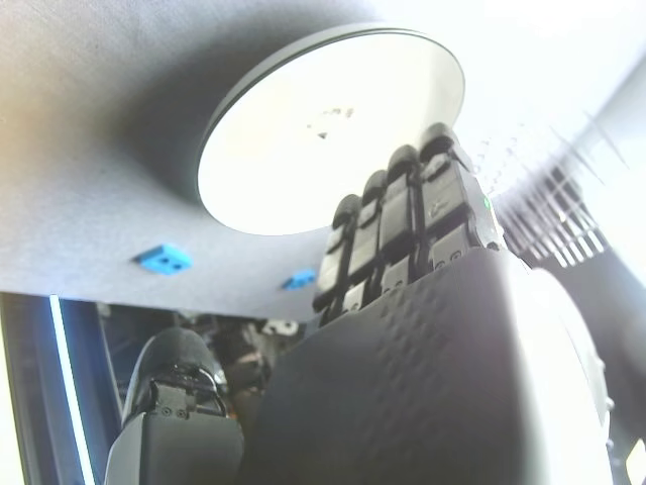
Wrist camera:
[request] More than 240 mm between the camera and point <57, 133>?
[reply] nope
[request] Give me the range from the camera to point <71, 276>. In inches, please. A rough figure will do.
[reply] 10 in
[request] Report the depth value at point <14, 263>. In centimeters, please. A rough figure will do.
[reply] 21 cm
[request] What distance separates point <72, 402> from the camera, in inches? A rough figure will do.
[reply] 17 in
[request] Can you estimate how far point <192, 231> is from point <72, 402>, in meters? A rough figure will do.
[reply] 0.35 m
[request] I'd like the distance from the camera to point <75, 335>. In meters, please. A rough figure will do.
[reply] 0.49 m
